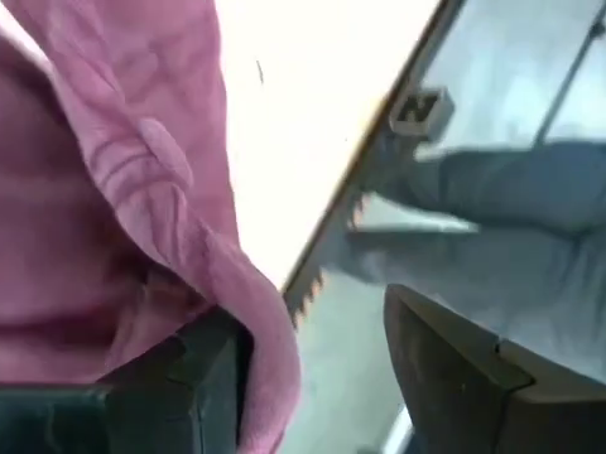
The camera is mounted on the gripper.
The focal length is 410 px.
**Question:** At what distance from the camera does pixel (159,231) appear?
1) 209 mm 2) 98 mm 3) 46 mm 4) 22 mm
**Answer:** 2

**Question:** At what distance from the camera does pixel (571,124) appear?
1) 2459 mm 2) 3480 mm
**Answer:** 1

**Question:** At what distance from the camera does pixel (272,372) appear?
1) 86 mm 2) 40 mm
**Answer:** 1

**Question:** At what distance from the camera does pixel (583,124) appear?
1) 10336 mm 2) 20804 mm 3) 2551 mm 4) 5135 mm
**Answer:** 3

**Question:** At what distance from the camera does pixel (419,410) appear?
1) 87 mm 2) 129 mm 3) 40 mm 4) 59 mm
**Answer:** 1

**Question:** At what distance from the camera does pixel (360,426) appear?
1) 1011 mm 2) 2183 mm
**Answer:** 2

